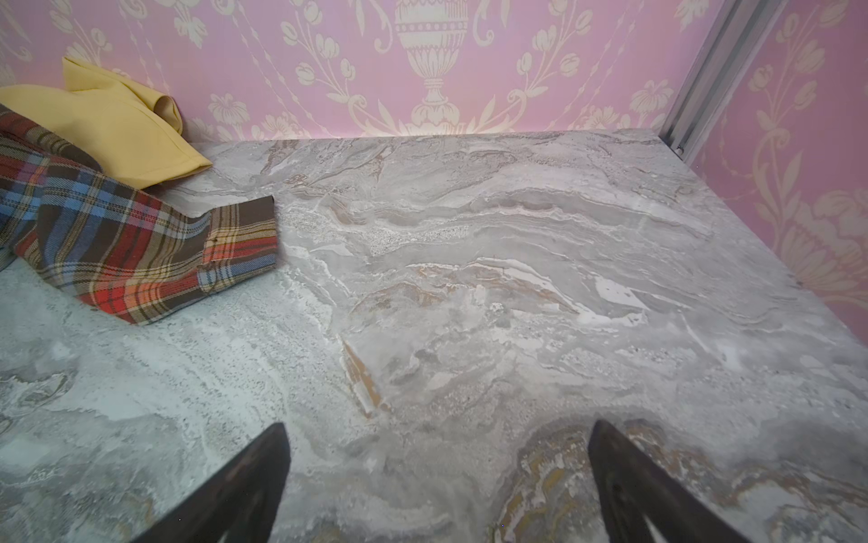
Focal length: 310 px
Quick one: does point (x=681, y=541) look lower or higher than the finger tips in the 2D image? lower
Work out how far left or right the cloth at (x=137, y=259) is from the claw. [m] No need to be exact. 0.23 left
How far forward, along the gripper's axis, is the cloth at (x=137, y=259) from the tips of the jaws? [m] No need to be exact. 0.16
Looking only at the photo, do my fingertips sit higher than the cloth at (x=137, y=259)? no
